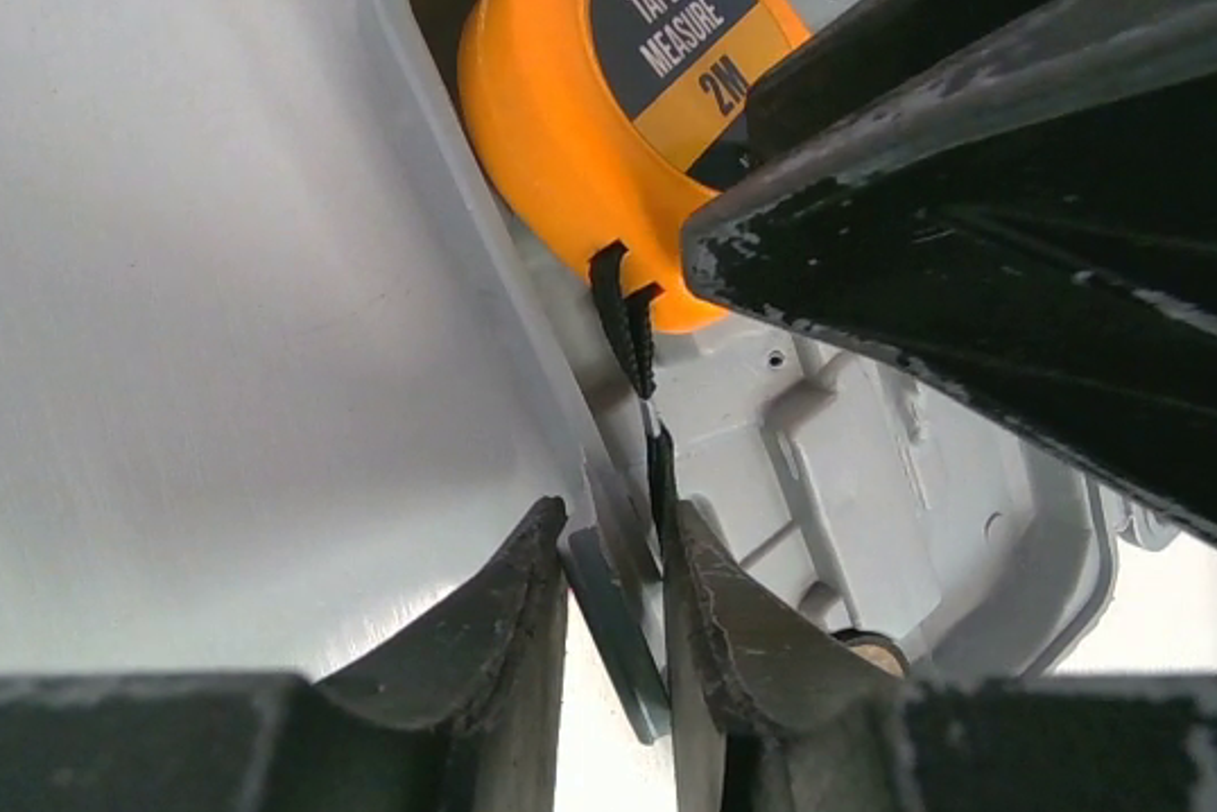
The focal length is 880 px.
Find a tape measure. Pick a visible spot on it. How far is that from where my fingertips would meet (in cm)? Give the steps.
Where the fingertips would meet: at (613, 523), depth: about 14.9 cm
Tape measure: at (575, 96), depth: about 11.6 cm
Ahead = object depth - fingertip depth = 11.6 - 14.9 = -3.3 cm
Right of the fingertips: about -0.4 cm
Down from the fingertips: about -6.0 cm
Distance = sqrt(ahead^2 + right^2 + down^2) = sqrt((-3.3)^2 + (-0.4)^2 + (-6.0)^2) = 6.9 cm
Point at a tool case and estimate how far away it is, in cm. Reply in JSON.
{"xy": [892, 480], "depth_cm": 18.5}
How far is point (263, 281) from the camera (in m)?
0.131
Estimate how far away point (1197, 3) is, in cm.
6.0
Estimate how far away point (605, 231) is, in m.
0.121
